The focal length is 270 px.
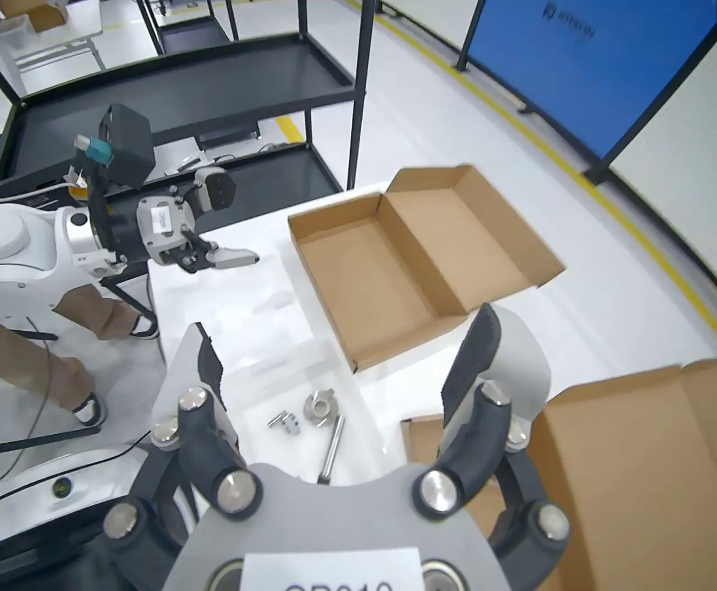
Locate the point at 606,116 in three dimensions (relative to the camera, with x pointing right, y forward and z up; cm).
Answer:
(147.2, 134.8, 101.8)

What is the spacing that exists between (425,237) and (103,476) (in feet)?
2.869

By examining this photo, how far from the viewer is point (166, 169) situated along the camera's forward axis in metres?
1.477

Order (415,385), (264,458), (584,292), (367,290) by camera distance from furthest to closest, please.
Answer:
(584,292), (367,290), (415,385), (264,458)

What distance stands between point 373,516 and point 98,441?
1278mm

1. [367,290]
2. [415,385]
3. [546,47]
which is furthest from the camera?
[546,47]

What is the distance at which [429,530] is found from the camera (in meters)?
0.052

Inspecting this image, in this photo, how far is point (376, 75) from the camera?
1972 mm

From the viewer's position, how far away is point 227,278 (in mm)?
530

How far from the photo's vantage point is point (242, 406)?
42.9 centimetres

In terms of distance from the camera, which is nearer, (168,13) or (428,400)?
(428,400)

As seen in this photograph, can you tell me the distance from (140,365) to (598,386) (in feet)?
4.321

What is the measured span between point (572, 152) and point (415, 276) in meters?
1.983

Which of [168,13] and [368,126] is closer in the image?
[368,126]

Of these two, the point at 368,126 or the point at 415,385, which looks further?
the point at 368,126

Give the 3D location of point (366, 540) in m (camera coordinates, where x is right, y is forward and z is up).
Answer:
(0.004, 0.050, -0.047)

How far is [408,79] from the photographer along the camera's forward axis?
1976mm

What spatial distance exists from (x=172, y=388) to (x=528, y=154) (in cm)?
222.8

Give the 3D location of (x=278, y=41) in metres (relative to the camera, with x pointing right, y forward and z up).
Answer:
(-0.199, 0.730, 0.740)

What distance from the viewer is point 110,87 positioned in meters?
0.676

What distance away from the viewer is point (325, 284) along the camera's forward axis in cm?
53.2

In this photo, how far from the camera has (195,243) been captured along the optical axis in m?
0.303

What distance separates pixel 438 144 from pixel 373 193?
138.1 cm
